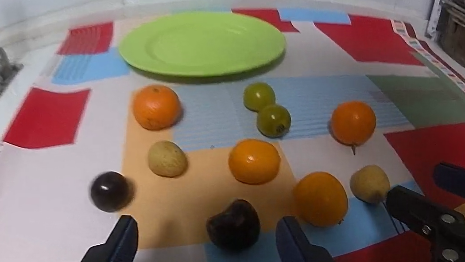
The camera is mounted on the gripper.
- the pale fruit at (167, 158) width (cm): 2.9
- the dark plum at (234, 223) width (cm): 3.0
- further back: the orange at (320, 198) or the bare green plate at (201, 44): bare green plate
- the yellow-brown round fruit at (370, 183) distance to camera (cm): 16.1
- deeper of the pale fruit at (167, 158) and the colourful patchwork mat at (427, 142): colourful patchwork mat
